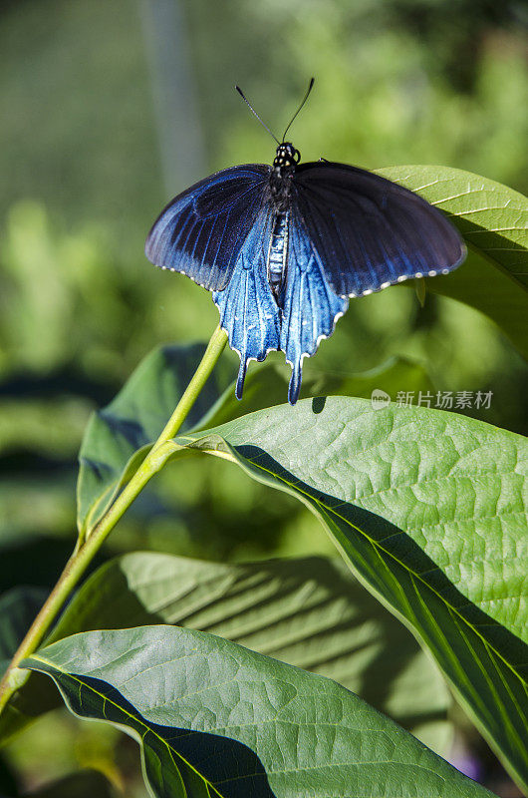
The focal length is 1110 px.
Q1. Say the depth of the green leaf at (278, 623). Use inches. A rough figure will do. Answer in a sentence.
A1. The camera sees the green leaf at (278, 623) at a depth of 12 inches.

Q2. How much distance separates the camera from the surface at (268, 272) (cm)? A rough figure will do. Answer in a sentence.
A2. The estimated depth of the surface at (268, 272) from the camera is 27 centimeters.

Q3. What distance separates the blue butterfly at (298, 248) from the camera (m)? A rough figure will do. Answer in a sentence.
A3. Measured from the camera, the blue butterfly at (298, 248) is 0.27 meters away.

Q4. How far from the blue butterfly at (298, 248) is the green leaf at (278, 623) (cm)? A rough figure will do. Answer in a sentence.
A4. The distance of the green leaf at (278, 623) from the blue butterfly at (298, 248) is about 11 centimeters.

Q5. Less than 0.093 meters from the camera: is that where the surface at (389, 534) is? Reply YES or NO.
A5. NO

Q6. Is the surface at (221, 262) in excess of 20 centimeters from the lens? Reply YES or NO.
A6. YES

